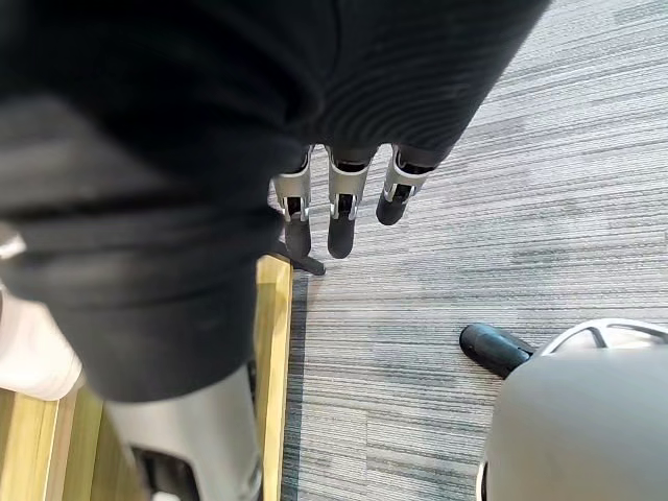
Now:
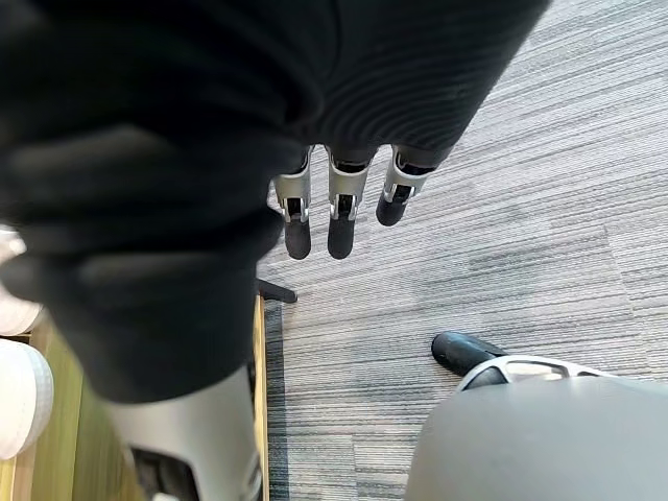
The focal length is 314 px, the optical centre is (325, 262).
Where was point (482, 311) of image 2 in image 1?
[519, 307]
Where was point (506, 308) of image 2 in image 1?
[546, 306]
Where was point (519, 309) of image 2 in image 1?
[559, 309]
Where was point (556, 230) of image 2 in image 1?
[613, 230]
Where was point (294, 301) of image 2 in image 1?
[322, 273]
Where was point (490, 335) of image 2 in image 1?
[523, 332]
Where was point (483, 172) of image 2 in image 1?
[542, 159]
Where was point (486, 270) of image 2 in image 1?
[530, 265]
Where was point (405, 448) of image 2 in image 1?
[419, 431]
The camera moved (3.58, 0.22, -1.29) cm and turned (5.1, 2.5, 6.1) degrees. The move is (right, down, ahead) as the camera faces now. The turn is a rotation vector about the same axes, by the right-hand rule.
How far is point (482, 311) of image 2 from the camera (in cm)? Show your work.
Same point in image 1: (519, 307)
Lens distortion: small
With the camera's turn undone = (519, 307) rotated by (-5.1, -2.5, -6.1) degrees = (508, 314)
Disparity in x = 508 - 482 = 26 px
Pixels from centre = 508 - 325 = 183 px
Depth = (focal length * move right - pixels from centre * move ahead) / disparity = (314 * 3.58 - 183 * (-1.29)) / 26 = (1124.12 - (-236.07)) / 26 = 1360.19 / 26 = 52.3 cm
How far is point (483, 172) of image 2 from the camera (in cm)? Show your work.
Same point in image 1: (542, 159)
Lens distortion: small
With the camera's turn undone = (542, 159) rotated by (-5.1, -2.5, -6.1) degrees = (507, 171)
Disparity in x = 507 - 483 = 24 px
Pixels from centre = 507 - 325 = 182 px
Depth = (focal length * move right - pixels from centre * move ahead) / disparity = (314 * 3.58 - 182 * (-1.29)) / 24 = (1124.12 - (-234.78)) / 24 = 1358.9 / 24 = 56.6 cm
